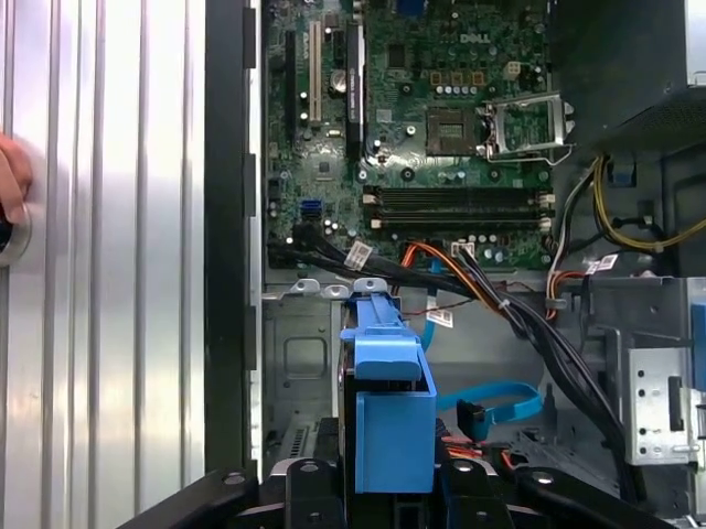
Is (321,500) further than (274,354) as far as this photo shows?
No

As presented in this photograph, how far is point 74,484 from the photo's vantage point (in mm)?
376

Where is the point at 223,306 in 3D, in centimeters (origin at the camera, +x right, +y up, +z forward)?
(-6.1, -1.8, 21.1)

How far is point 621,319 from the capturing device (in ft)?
0.94

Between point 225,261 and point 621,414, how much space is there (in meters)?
0.23

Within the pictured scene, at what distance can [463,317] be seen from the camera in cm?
39.0

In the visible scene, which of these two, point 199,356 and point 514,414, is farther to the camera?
point 199,356

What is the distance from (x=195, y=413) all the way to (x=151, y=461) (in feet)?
0.18

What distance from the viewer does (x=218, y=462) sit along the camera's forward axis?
208 millimetres

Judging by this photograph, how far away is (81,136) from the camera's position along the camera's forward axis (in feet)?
1.27

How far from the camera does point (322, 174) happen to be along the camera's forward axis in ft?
1.22

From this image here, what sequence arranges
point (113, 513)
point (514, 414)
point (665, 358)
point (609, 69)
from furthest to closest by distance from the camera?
point (113, 513), point (609, 69), point (665, 358), point (514, 414)

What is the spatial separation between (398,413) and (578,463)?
0.950 ft

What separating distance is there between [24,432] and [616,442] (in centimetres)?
45.7

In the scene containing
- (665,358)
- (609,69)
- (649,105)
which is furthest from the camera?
(609,69)

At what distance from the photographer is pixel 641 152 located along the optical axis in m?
0.36

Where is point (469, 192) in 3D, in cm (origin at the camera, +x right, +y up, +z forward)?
(10.0, 6.5, 36.8)

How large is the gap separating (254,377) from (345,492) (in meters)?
0.12

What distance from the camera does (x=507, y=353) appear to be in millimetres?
389

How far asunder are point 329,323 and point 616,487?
23.7 centimetres

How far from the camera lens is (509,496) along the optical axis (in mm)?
111

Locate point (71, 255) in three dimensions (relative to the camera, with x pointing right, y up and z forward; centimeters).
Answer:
(-24.7, 1.3, 38.3)

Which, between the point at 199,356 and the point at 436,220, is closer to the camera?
the point at 436,220
